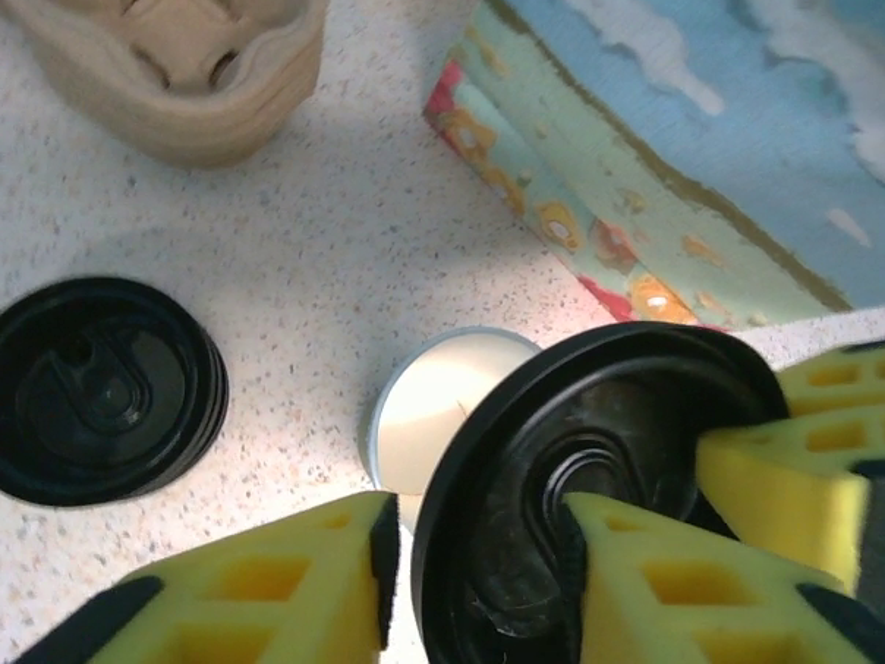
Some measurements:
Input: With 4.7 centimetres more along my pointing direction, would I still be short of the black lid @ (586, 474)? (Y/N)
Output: N
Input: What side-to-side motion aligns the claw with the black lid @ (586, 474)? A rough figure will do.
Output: 1 inch right
